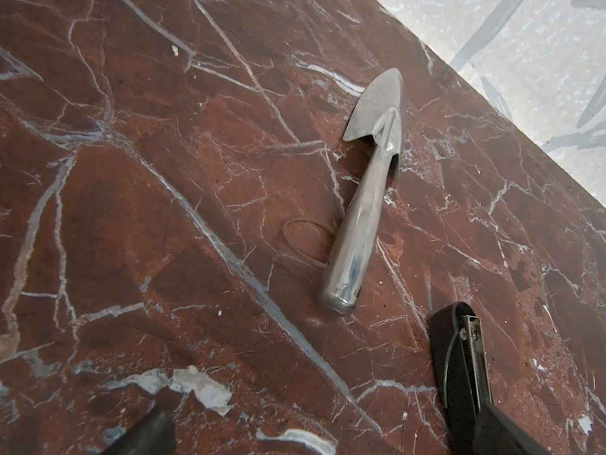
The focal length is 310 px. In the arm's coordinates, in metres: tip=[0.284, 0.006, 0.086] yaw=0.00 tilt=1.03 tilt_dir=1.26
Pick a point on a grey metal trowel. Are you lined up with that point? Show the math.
Grey metal trowel: pixel (378, 112)
Spot straight below the gripper: (249, 424)
Gap right in the picture ≈ 0.082 m
Gap up in the picture ≈ 0.228 m
Picture right, in the arm's axes = (cos(yaw), sin(yaw)) = (cos(0.00), sin(0.00)) = (1.000, 0.000)
Picture up, in the arm's axes = (-sin(yaw), cos(yaw)) = (0.000, 1.000)
Move = gap right · picture right + gap up · picture up = 0.082 · (1.000, 0.000) + 0.228 · (0.000, 1.000) = (0.082, 0.228) m
Target = tip + move = (0.284, 0.006) + (0.082, 0.228) = (0.366, 0.234) m
Distance to move = √(0.082² + 0.228²) = 0.242 m
Lined up (within 0.02 m)? 0.242 ≥ 0.02, so no
